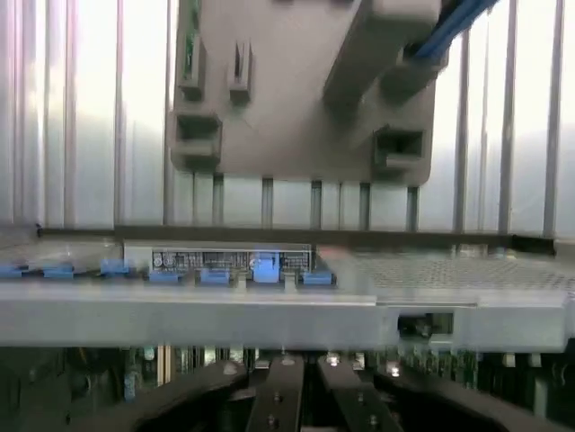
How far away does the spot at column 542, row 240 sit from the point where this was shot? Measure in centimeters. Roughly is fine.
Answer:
25 centimeters
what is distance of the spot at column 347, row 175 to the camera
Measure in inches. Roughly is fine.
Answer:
11 inches
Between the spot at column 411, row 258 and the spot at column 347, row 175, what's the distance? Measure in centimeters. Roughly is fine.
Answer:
9 centimeters
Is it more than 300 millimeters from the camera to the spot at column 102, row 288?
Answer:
No
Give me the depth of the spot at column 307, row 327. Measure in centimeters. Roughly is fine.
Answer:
12 centimeters
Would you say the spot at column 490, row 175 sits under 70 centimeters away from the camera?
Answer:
Yes
